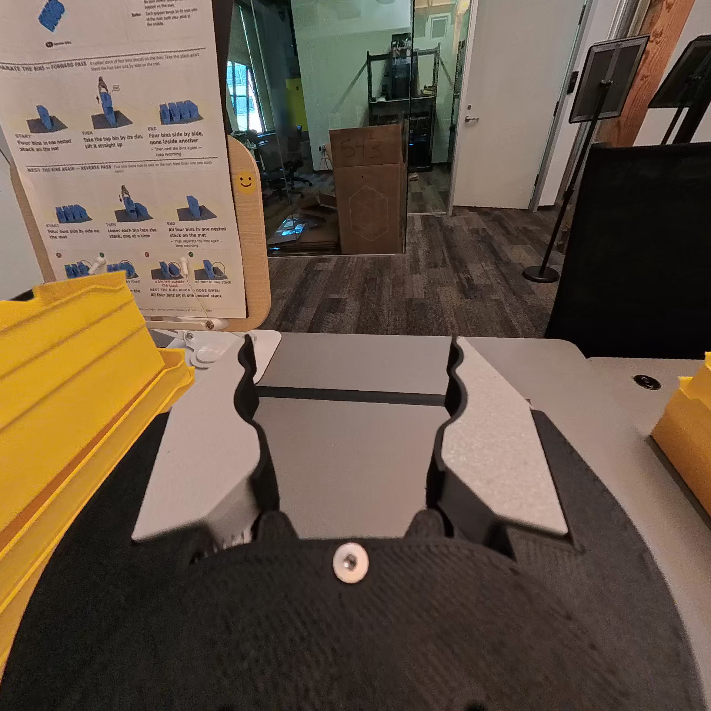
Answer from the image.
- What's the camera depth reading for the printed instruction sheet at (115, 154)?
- Approximately 14.1 inches.
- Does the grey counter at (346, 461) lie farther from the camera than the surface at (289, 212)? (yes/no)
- No.
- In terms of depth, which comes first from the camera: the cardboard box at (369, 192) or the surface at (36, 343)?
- It looks like the surface at (36, 343) is nearer.
